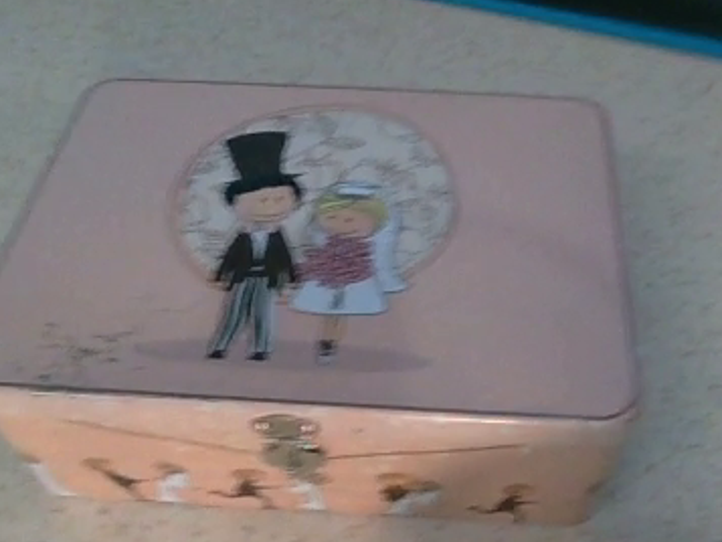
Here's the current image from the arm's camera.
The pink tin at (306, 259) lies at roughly 30.8 centimetres from the camera.
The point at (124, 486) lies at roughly 32.4 centimetres from the camera.
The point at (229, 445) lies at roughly 28.5 centimetres from the camera.
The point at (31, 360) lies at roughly 28.3 centimetres from the camera.
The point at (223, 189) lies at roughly 33.6 centimetres from the camera.
